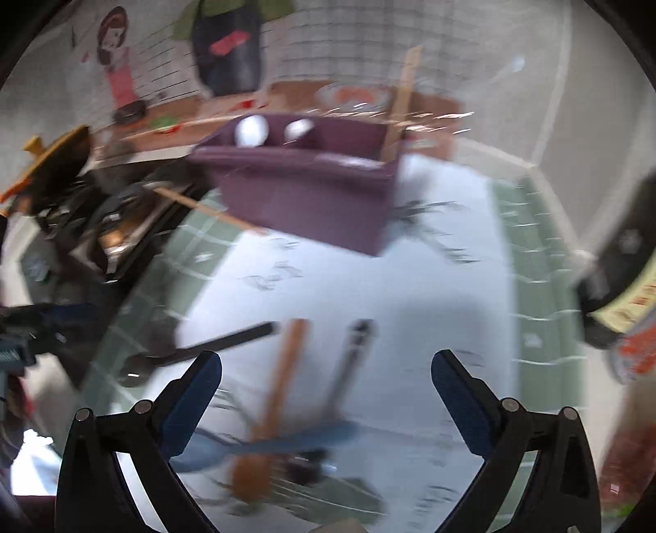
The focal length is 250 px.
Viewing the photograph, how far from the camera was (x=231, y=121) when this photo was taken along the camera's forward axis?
0.733 ft

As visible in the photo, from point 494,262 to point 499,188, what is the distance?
17.4 centimetres

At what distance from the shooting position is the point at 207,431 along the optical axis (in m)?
0.15

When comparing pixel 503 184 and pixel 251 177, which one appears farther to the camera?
pixel 503 184

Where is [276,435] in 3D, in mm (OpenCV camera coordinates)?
(-35, 108, 148)

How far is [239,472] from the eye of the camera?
0.419 feet

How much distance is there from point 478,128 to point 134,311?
0.51 metres

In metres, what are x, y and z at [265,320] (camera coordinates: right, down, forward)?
(-0.052, 0.034, 0.205)

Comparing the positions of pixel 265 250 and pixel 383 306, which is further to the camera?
pixel 265 250

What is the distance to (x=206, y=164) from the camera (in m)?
0.21

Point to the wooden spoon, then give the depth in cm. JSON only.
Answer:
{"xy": [275, 406], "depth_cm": 15.9}

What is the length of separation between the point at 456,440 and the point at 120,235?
438 mm

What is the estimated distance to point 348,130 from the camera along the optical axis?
21.3cm

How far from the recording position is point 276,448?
0.14 metres

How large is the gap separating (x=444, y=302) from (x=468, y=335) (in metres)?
0.04

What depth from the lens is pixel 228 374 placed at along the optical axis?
0.578 ft

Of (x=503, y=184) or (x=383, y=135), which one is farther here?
(x=503, y=184)

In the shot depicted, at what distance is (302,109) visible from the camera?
0.36m

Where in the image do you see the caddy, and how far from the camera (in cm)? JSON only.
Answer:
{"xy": [304, 189], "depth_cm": 19.8}
